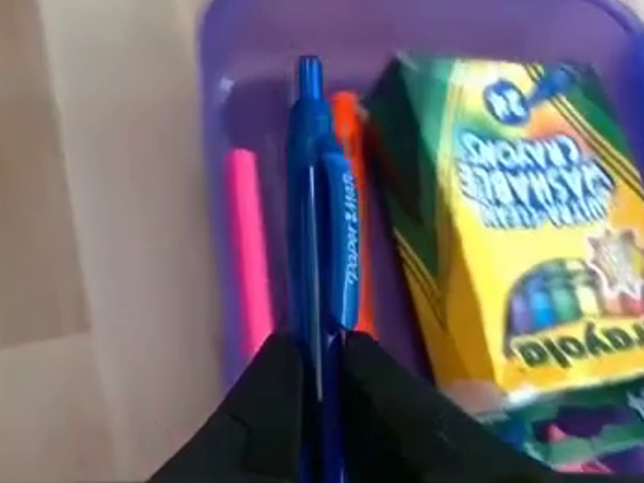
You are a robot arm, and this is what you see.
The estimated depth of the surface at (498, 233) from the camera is 15.9 centimetres.
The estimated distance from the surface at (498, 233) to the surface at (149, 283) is 9.4 centimetres.
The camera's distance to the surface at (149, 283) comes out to 16.4 centimetres.
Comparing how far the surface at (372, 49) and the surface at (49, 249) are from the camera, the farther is the surface at (372, 49).
